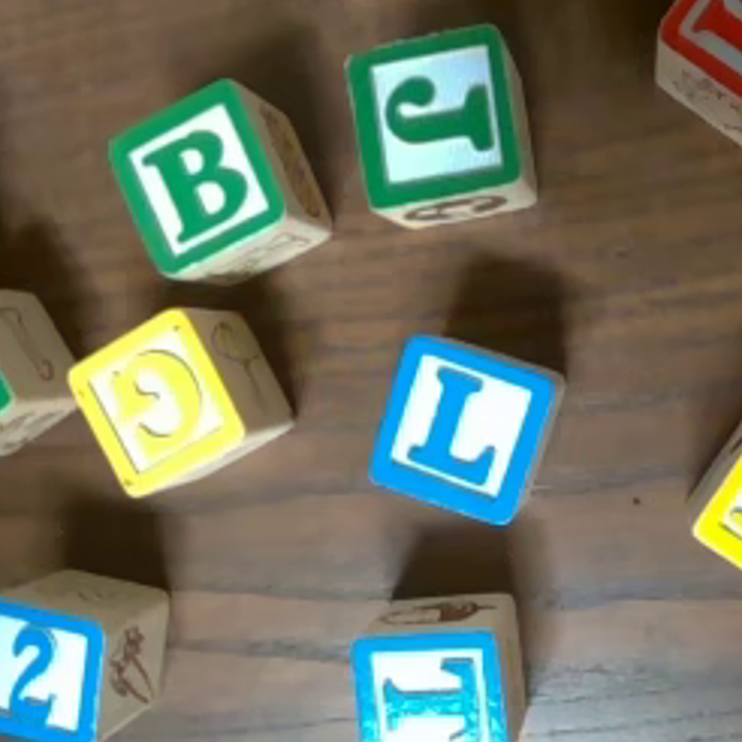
Suppose a straight sweep across the picture passes the yellow cube at (182,402) and then the blue-lettered cube at (472,399). Does it end on the left or right side? -> right
If the image were mistakenly rotated 180 degrees, which side of centre would the yellow cube at (182,402) land on, right or left? -> right
